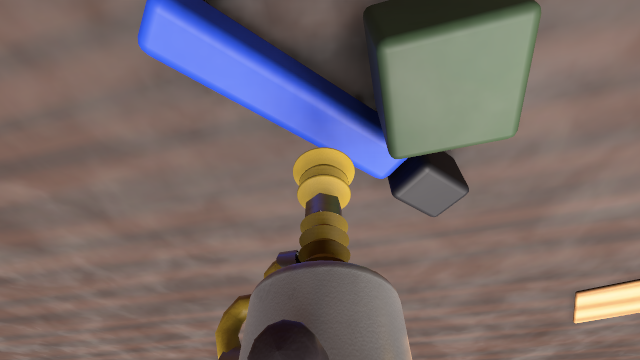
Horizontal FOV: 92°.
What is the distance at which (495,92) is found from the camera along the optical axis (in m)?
0.107

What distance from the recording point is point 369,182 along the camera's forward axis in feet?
0.664

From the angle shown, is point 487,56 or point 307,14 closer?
point 487,56

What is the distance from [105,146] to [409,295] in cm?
27.8

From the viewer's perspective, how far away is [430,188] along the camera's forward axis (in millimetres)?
162

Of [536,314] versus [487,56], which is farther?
[536,314]

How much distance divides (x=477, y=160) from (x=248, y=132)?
13.9cm

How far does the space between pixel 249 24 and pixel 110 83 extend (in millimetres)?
80

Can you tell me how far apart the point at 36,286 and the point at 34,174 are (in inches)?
6.41

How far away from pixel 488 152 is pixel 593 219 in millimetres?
115

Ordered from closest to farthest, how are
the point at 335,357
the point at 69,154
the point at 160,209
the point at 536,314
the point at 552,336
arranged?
the point at 335,357 < the point at 69,154 < the point at 160,209 < the point at 536,314 < the point at 552,336

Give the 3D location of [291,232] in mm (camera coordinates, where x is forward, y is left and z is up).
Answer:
(237, 22, -40)

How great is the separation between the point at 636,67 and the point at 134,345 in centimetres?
52.2

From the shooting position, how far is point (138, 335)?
36.5cm

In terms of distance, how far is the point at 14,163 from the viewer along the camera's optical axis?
193mm

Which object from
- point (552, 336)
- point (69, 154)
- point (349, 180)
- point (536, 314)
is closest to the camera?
point (349, 180)

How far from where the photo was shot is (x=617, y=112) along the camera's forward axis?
0.168m

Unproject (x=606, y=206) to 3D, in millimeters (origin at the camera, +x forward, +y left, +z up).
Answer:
(216, -201, -19)

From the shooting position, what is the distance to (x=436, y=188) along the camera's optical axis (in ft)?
0.531

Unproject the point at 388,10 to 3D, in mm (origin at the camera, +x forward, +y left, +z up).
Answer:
(119, -26, 65)

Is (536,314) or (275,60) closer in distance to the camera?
(275,60)

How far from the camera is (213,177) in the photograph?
0.200 m

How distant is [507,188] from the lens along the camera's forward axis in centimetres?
20.5
